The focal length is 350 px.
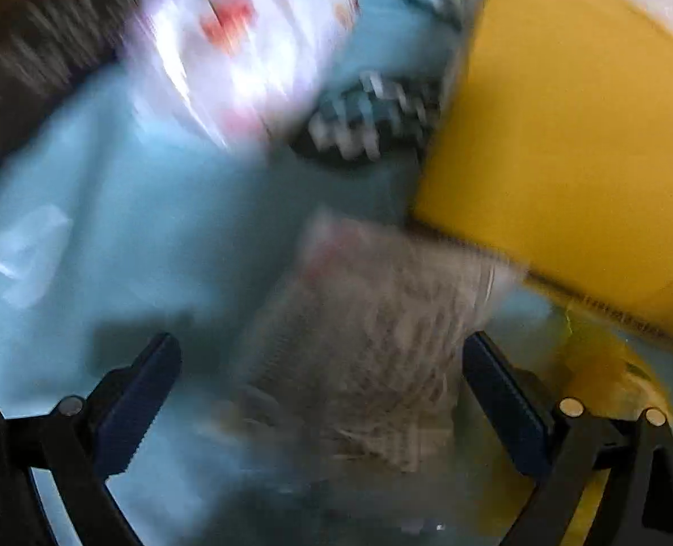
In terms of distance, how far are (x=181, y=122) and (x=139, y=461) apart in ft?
0.54

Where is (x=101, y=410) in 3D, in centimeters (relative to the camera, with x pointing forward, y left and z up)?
(6.3, 5.3, -3.4)

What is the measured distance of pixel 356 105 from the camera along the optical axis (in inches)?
7.81

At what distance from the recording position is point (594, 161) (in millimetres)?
84

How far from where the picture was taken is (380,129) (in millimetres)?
188

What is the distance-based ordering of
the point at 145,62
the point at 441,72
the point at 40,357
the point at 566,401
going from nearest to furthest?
1. the point at 566,401
2. the point at 40,357
3. the point at 145,62
4. the point at 441,72

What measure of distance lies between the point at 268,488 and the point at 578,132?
0.15 m

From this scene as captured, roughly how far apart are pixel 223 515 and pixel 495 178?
0.505 feet

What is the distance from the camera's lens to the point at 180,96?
148 mm

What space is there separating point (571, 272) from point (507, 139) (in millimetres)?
73

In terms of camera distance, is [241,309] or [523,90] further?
[241,309]

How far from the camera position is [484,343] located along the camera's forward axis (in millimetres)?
95

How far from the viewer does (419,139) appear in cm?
18.4

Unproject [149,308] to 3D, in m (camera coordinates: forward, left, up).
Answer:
(0.132, 0.078, -0.017)

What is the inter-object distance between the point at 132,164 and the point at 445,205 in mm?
159

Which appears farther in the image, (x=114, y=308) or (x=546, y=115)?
(x=114, y=308)

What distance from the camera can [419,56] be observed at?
233mm

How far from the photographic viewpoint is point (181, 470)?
105 millimetres

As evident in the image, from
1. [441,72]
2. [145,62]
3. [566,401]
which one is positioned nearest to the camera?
[566,401]

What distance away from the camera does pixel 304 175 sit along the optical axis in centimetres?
17.4

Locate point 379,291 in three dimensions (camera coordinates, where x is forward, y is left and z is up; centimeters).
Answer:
(10.9, -1.3, -0.6)

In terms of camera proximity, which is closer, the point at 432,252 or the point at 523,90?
the point at 523,90

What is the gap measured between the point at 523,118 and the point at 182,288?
0.14 meters
